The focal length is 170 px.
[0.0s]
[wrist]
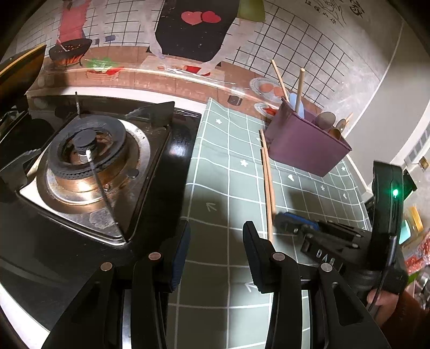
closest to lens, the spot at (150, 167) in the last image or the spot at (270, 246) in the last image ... spot at (270, 246) in the last image
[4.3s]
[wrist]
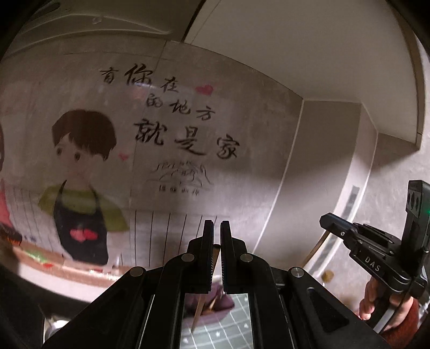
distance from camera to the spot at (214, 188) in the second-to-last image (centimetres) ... 21.7
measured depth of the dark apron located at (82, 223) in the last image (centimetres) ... 29.6
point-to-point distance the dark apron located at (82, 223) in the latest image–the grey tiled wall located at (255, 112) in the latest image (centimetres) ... 50.2
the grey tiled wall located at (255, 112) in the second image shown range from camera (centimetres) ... 36.5
